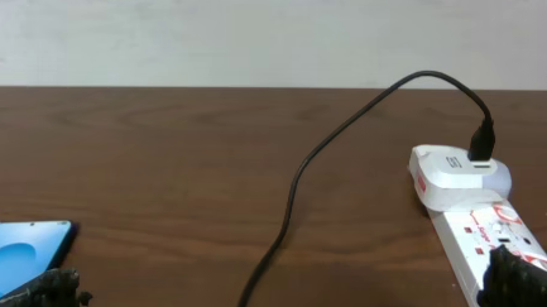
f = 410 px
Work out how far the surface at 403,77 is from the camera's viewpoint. I'd say 59.1 cm.
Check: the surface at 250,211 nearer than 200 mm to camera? No.
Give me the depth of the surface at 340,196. I'd say 39.4 cm.
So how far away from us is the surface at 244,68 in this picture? It's 59.9 cm away.
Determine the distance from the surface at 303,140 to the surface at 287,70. 15.5 cm or so.
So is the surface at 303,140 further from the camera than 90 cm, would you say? No.
